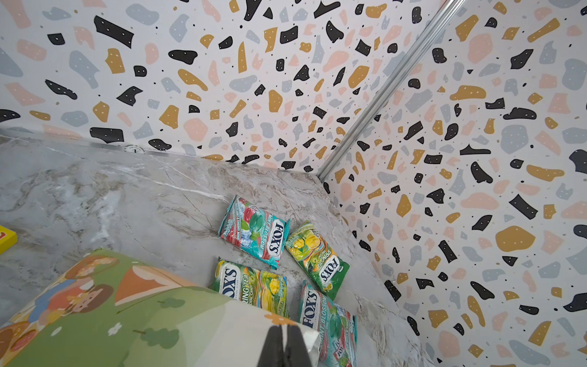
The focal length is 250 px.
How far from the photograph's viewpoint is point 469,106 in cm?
66.1

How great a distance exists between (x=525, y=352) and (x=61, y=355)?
805mm

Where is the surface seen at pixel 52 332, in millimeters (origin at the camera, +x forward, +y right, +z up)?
(176, -184, -106)

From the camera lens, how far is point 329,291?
0.54m

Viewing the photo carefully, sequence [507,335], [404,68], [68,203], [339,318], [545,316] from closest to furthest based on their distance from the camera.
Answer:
[68,203] < [339,318] < [545,316] < [507,335] < [404,68]

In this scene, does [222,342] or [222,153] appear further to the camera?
[222,153]

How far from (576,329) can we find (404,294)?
33.8cm

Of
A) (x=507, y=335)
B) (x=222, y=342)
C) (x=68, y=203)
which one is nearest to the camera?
(x=222, y=342)

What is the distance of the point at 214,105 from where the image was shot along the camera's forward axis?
586 millimetres

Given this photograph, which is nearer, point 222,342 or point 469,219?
point 222,342

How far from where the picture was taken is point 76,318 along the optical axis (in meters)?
0.18

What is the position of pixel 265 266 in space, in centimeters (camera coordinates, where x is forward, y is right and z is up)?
(51.2, -6.0, -16.6)

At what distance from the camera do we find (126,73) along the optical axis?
462 mm

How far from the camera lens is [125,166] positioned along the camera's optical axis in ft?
1.60

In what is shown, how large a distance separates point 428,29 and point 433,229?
0.51 m

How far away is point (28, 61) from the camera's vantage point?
39.1 centimetres

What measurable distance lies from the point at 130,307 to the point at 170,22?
44.9 centimetres

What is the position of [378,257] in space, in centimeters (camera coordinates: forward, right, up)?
(78.8, 27.2, -22.5)

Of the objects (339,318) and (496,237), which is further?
(496,237)

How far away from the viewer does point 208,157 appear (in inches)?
26.58

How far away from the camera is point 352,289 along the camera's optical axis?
61.1 cm

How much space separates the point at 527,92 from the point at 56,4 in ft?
2.93

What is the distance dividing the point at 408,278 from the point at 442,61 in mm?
579
